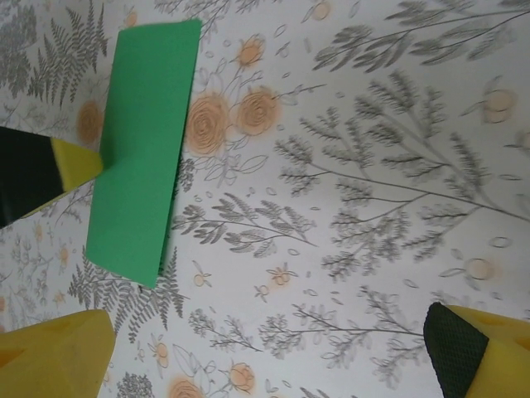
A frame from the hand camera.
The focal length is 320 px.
1. lateral offset of the thin bright green paper sheet at (153, 66) from the gripper fingers?
Left: 86 millimeters.
2. Up or down from the gripper's aim in the wrist cam: how far to the thin bright green paper sheet at (153, 66)?
Up: 59 millimeters.
3. What's the along-axis gap between the gripper tips and the thin bright green paper sheet at (153, 66)?
~196 millimeters.
